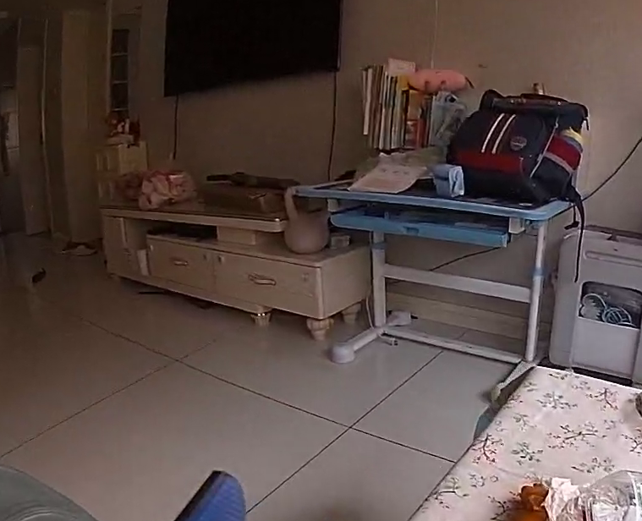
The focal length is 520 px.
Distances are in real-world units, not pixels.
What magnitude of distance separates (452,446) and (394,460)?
0.161m

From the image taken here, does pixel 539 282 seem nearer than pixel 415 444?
No

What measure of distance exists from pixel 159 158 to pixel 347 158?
53.81 inches

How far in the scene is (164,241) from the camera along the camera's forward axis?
2.413m

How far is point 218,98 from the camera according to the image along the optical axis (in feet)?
8.282

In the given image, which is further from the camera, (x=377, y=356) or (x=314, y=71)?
(x=314, y=71)

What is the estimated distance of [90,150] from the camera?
385.1 cm

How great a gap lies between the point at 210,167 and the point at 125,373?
4.048 feet

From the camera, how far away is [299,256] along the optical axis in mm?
1885

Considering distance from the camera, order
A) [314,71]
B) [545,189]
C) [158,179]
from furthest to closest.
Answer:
1. [158,179]
2. [314,71]
3. [545,189]

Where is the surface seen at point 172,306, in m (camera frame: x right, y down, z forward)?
(-0.708, 0.195, 2.382)

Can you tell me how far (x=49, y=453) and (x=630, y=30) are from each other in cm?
216.2

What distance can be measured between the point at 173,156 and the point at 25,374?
146.5cm

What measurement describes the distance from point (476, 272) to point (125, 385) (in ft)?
4.228

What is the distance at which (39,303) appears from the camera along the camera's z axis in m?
2.663

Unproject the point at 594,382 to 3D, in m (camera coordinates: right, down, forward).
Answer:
(0.389, 0.173, 0.658)

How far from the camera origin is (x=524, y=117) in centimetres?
127.3

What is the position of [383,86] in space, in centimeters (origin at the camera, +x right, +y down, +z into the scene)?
(18.7, -59.2, 169.8)

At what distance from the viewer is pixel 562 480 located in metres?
0.412

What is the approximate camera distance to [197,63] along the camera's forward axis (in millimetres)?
2505

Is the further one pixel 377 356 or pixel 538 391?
pixel 377 356

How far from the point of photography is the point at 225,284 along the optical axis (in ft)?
7.081

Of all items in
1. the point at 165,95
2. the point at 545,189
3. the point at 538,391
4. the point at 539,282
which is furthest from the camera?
the point at 165,95
